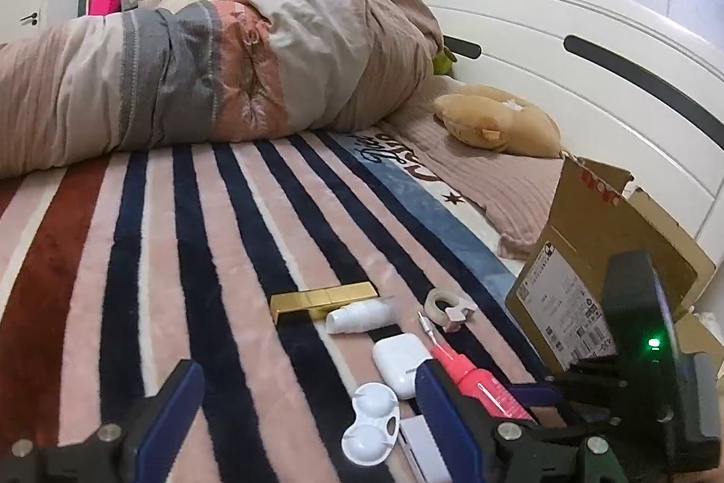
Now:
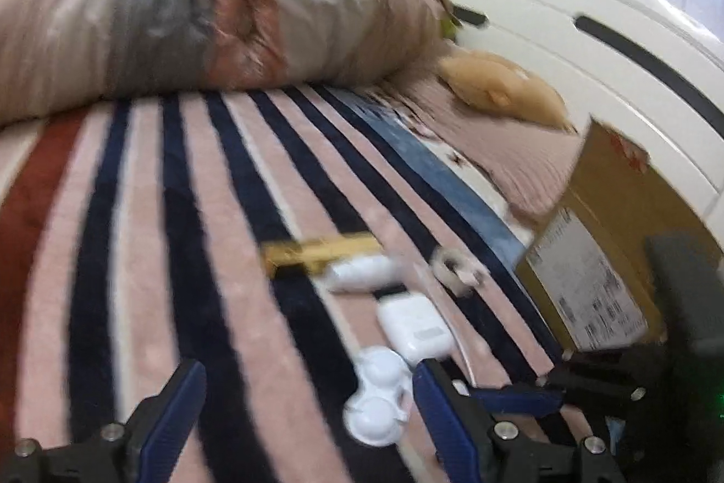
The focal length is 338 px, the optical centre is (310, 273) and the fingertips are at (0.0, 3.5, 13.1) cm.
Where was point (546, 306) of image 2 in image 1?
[534, 333]
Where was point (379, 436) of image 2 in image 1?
[371, 458]
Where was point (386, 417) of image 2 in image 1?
[376, 442]
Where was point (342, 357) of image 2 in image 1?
[341, 392]
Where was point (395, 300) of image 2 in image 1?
[388, 339]
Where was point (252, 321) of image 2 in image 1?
[261, 362]
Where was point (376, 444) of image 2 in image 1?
[368, 464]
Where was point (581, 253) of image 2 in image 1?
[563, 283]
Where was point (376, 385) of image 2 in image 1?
[369, 415]
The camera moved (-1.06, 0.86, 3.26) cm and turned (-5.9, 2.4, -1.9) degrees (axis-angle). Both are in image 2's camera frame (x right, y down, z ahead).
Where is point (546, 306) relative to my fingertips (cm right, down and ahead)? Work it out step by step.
Match in image 1: (534, 333)
Lens distortion: too large to triangulate
Depth by eye ≈ 26.0 cm
Right of the camera ≈ 22.2 cm
Down from the camera ≈ 3.1 cm
Offset = (right, down, depth) - fingertips = (22.2, 3.1, 26.0) - (0.0, 3.5, 13.1) = (22.2, -0.4, 12.9) cm
Between the fingers? no
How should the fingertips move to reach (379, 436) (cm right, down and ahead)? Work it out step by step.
Match in image 1: (371, 458)
Lens distortion: noticeable, but triangulation still works here
Corrected for the turn = (371, 458) rotated by (5.9, -2.4, 1.9) degrees = (349, 416)
Disparity in x = 349 - 379 = -30 px
Pixels from centre = 349 - 310 = 39 px
Depth = (focal length × move right - pixels from centre × move ahead) / disparity = (338 × (-1.06) - 39 × 3.26) / (-30) = (-358.28 - 127.14) / (-30) = -485.42 / (-30) = 16.2 cm
Right of the camera ≈ 3.7 cm
Down from the camera ≈ 8.7 cm
Offset = (right, down, depth) - fingertips = (3.7, 8.7, 16.2) - (0.0, 3.5, 13.1) = (3.7, 5.2, 3.1) cm
Between the fingers? no
